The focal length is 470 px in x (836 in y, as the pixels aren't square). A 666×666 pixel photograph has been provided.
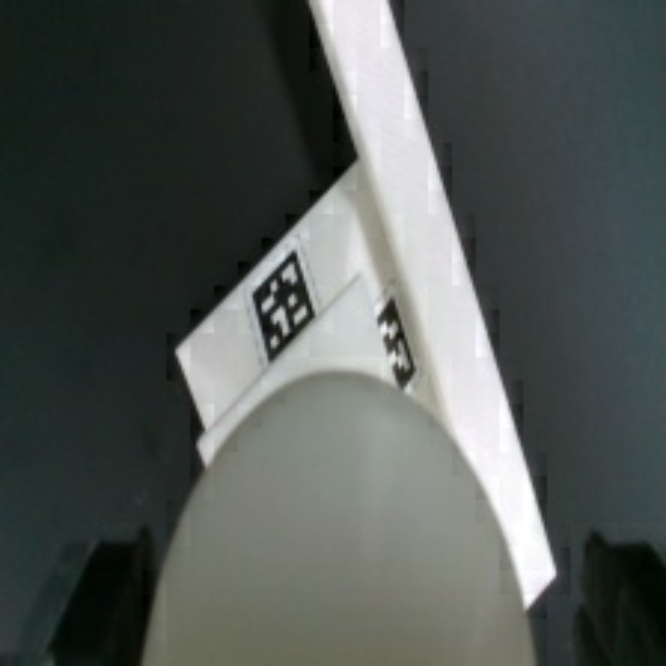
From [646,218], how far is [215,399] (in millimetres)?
186

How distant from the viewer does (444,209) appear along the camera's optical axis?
166 mm

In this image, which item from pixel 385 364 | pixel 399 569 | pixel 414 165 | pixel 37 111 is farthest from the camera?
pixel 37 111

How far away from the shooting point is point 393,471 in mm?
68

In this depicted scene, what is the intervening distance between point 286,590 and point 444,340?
11.8 centimetres

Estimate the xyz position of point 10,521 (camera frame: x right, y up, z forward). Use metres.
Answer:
(-0.138, -0.046, 0.198)

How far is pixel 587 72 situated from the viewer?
0.641ft

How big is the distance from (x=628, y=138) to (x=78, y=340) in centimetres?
23.4

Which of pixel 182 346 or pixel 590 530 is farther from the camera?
pixel 590 530

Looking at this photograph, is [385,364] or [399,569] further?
[385,364]

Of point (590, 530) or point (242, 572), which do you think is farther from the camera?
point (590, 530)

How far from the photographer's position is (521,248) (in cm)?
20.0

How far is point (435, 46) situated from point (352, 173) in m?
0.046

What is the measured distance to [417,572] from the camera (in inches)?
2.54

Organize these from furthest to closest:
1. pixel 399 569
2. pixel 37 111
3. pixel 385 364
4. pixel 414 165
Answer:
pixel 37 111 → pixel 414 165 → pixel 385 364 → pixel 399 569

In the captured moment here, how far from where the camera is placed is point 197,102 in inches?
7.41

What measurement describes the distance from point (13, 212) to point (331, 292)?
12.9 cm

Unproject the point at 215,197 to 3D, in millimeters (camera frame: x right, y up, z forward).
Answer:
(-50, 30, 192)

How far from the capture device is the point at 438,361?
172 millimetres

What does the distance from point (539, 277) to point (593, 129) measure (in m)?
0.041

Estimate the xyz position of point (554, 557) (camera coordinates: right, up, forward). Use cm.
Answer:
(9.8, -5.9, 21.4)

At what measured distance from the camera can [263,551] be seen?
65mm

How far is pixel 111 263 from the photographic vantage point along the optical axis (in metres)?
0.192
